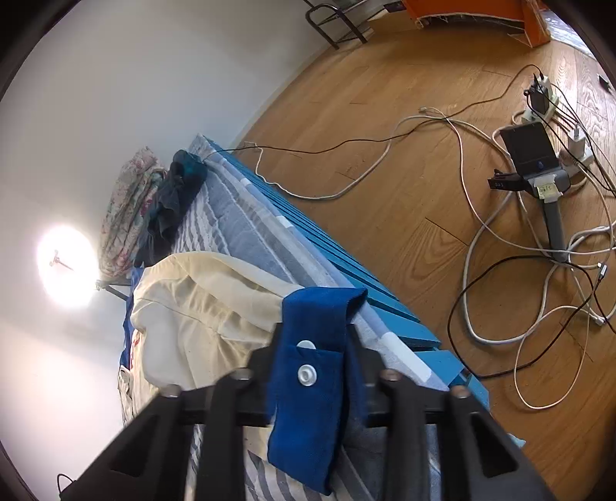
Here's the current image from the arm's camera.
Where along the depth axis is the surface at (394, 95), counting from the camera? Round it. 0.63 metres
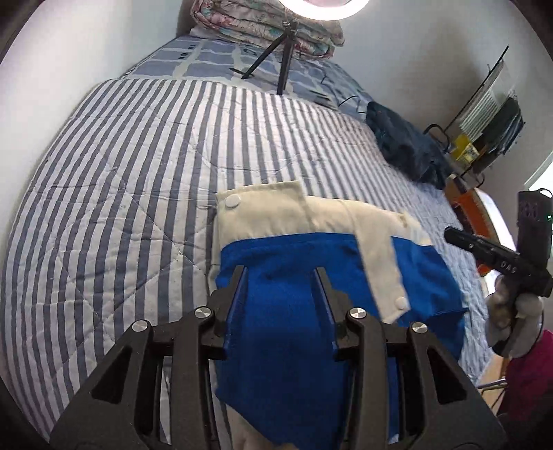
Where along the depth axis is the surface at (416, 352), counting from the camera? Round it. 0.05 metres
